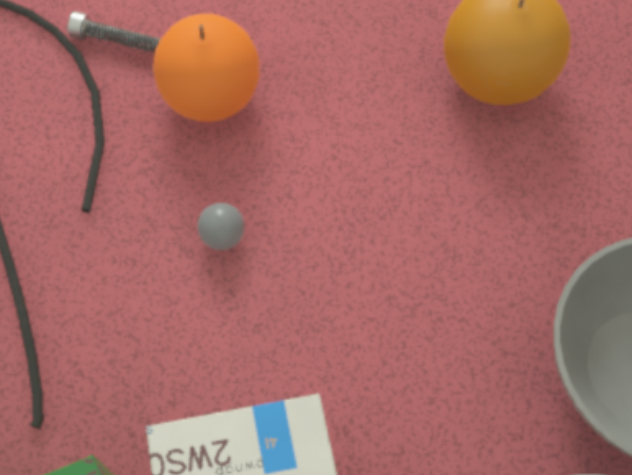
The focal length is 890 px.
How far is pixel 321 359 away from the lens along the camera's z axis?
1.524ft

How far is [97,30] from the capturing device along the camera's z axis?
53.3cm

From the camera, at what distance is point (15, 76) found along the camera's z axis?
531 mm

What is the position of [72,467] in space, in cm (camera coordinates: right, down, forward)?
(-10.0, 9.5, 35.9)

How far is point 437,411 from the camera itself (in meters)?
0.455

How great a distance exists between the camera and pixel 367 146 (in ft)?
1.701

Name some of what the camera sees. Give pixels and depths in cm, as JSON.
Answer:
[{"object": "box", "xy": [243, 469], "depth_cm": 34.3}, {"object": "bolt", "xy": [108, 33], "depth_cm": 53.2}]

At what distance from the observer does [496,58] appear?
482mm

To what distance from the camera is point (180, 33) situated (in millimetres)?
482

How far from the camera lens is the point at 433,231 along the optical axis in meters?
0.497
